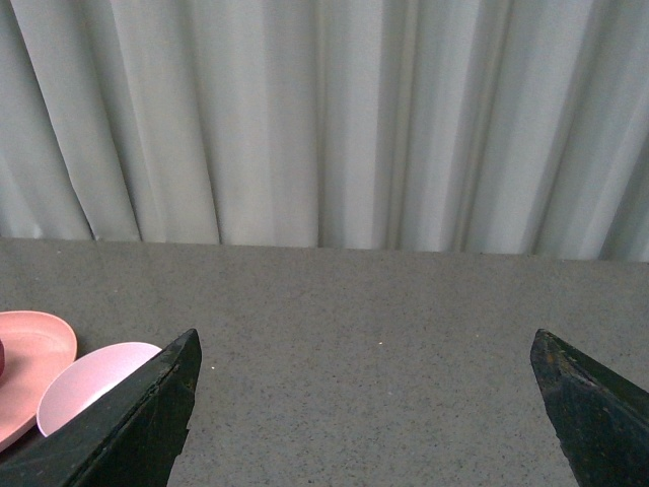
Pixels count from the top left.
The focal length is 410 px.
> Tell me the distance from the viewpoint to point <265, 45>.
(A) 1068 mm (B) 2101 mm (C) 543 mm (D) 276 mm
C
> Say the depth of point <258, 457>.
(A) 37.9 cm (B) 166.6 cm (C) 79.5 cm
A
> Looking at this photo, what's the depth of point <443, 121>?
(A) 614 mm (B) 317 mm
A
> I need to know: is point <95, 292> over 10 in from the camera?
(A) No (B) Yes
B
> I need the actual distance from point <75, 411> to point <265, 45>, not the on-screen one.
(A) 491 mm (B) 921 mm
A
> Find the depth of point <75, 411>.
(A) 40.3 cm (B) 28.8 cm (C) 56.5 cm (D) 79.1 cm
A
